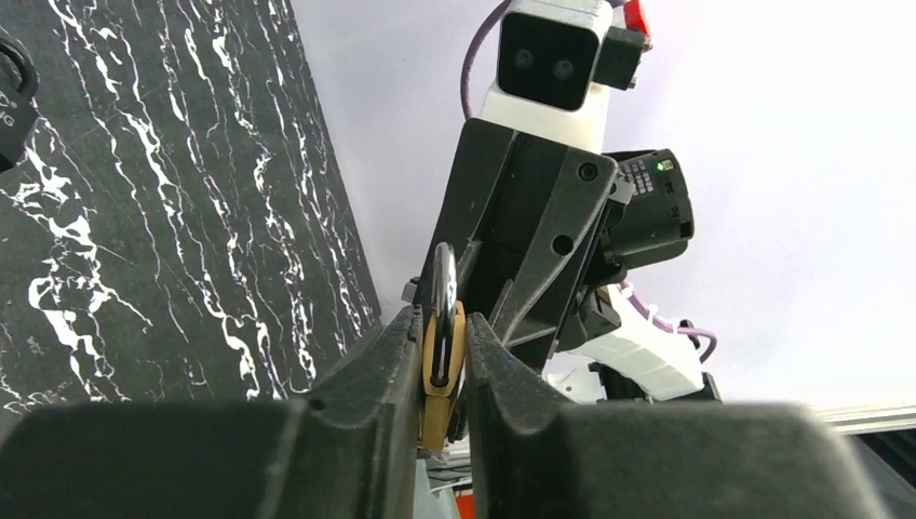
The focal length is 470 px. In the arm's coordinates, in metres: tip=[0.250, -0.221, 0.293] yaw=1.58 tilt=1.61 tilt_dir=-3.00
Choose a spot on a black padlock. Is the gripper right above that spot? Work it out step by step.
Black padlock: at (24, 118)
Where the gripper would land: left of the picture
Offset right in the picture ≈ -0.064 m, ignoring height (the point only appears right of the landing spot because of the viewpoint)
Offset up in the picture ≈ 0.174 m
Picture right, in the arm's axes = (cos(yaw), sin(yaw)) = (cos(1.58), sin(1.58)) = (-0.009, 1.000)
Picture up, in the arm's axes = (-sin(yaw), cos(yaw)) = (-1.000, -0.009)
Move = offset right × picture right + offset up × picture up = -0.064 × (-0.009, 1.000) + 0.174 × (-1.000, -0.009) = (-0.173, -0.066) m
New position = tip + move = (0.250, -0.221) + (-0.173, -0.066) = (0.077, -0.287) m
Length of the move = √((-0.173)² + (-0.066)²) = 0.185 m
Lined up (within 0.02 m)? 0.185 ≥ 0.02, so no
